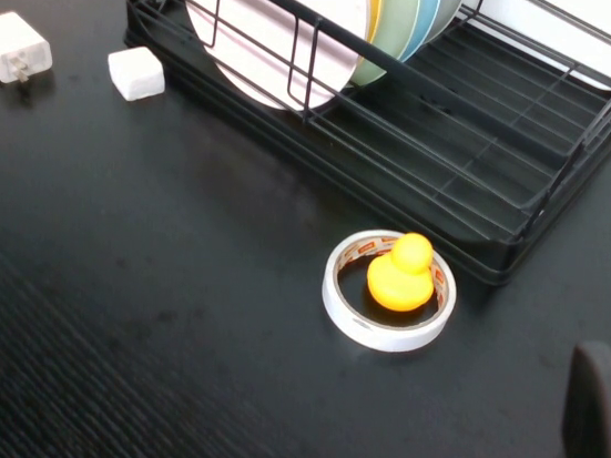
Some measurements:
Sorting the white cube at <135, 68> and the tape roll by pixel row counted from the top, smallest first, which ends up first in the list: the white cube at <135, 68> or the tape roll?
The white cube

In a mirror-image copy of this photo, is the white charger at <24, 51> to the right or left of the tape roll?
Right

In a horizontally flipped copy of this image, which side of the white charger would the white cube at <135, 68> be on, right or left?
Left

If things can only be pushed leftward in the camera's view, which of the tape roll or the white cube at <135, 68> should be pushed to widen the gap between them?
The white cube

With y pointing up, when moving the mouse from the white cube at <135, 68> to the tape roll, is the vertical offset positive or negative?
Negative

